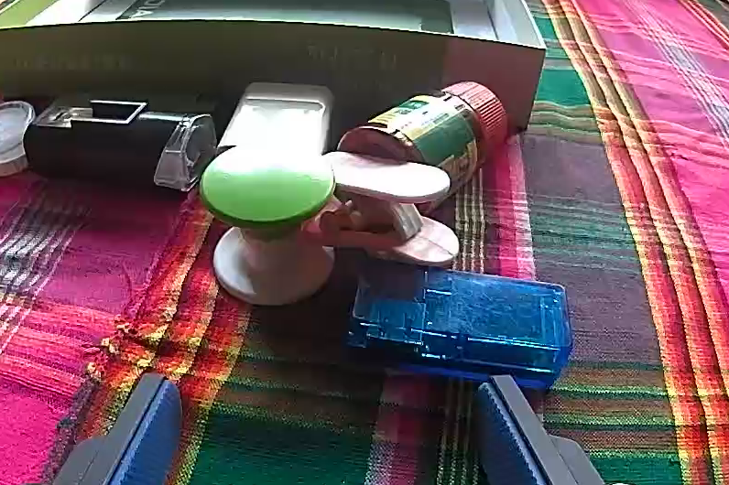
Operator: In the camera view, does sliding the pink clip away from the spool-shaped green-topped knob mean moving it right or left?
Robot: Right.
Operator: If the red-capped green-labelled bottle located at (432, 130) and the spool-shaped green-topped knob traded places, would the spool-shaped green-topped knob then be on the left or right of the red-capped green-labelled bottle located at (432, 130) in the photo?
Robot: Right.
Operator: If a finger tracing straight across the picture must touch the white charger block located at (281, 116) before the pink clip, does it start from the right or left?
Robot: Left.
